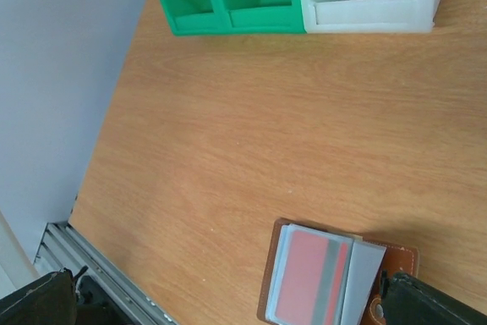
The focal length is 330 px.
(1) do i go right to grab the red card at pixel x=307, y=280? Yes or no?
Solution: yes
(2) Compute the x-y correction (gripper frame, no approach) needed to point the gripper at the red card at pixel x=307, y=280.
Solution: 7.3 cm to the right, 15.0 cm down
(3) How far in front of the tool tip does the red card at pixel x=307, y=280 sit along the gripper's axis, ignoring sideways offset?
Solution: 16.0 cm
